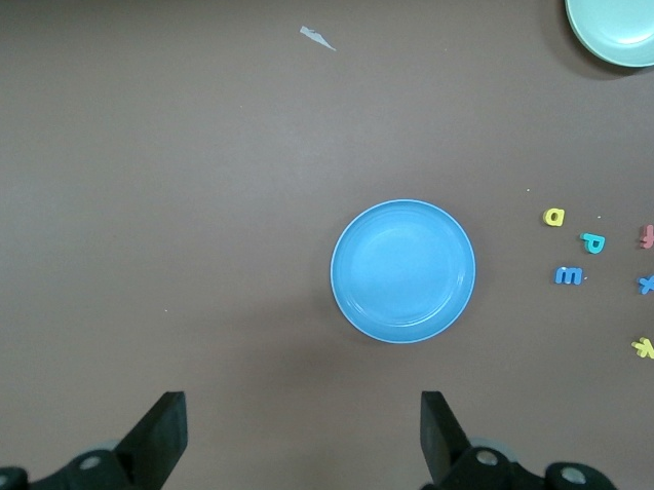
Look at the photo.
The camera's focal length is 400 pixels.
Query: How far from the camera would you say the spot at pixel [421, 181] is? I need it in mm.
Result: It's 550 millimeters away.
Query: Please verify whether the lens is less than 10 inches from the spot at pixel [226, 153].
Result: no
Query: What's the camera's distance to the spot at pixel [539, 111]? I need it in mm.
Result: Roughly 543 millimeters.
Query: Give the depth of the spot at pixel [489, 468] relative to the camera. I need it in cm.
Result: Estimated at 9.8 centimeters.
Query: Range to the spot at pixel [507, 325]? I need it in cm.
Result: It's about 56.8 centimeters away.
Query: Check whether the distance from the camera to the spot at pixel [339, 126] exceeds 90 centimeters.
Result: no
